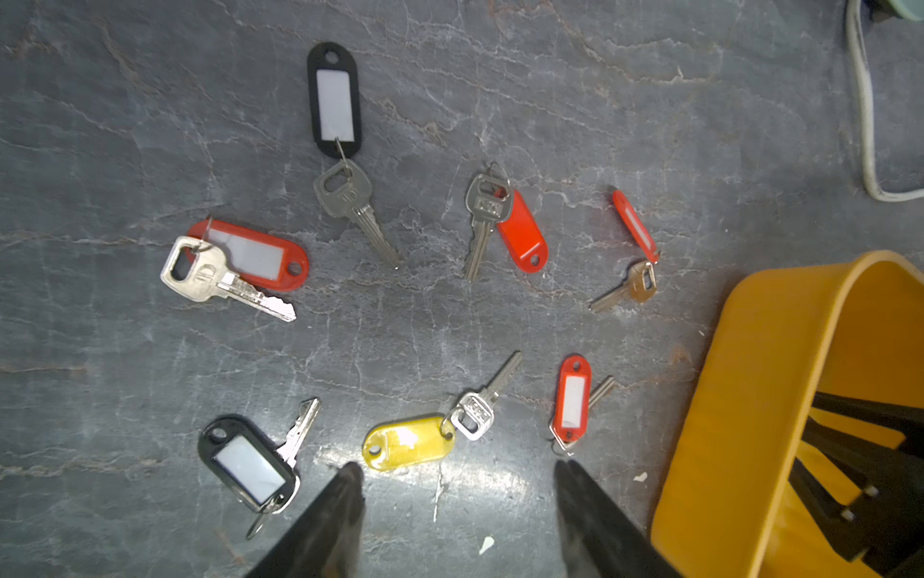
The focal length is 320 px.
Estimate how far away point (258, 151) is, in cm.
14.5
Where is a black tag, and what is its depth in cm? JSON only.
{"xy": [328, 51], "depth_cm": 15.0}
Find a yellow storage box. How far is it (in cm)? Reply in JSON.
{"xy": [816, 328], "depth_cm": 17.0}
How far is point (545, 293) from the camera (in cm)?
19.2
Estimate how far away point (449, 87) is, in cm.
16.8
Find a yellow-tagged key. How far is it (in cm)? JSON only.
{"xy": [412, 442], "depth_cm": 17.1}
